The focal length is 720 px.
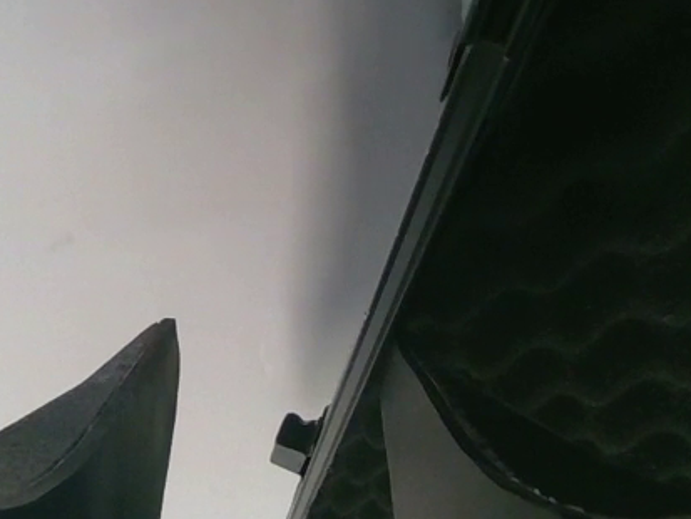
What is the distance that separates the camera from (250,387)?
372 mm

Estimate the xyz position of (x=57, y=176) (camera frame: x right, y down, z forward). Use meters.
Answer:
(-0.114, -0.033, 0.275)

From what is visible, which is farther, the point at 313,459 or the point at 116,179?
the point at 116,179

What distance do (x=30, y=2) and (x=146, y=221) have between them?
0.10m

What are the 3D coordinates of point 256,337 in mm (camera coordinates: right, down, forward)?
(-45, 39, 361)

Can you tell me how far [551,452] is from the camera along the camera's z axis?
0.09 m

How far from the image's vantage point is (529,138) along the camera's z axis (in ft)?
0.36

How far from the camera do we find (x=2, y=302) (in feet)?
0.92

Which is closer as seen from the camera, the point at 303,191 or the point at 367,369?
the point at 367,369

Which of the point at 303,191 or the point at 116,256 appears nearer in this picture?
the point at 116,256

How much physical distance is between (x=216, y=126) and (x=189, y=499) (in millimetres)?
201

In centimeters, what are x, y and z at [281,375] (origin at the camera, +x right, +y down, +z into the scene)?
(-3.4, 6.1, 38.0)

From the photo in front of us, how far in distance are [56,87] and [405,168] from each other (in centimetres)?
17.8

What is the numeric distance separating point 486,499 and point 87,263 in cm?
25.5

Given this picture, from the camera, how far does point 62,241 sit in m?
0.29

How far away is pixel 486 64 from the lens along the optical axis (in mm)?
81

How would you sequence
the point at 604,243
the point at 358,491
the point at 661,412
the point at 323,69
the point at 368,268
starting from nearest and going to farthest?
the point at 604,243
the point at 661,412
the point at 358,491
the point at 323,69
the point at 368,268

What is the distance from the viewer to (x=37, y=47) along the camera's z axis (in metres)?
0.25

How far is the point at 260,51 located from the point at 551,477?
0.845 feet

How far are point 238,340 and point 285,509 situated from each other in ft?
0.42

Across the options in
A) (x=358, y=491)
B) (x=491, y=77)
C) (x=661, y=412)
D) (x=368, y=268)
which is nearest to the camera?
(x=491, y=77)

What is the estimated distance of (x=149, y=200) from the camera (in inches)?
11.83

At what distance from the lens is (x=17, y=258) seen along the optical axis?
0.28m
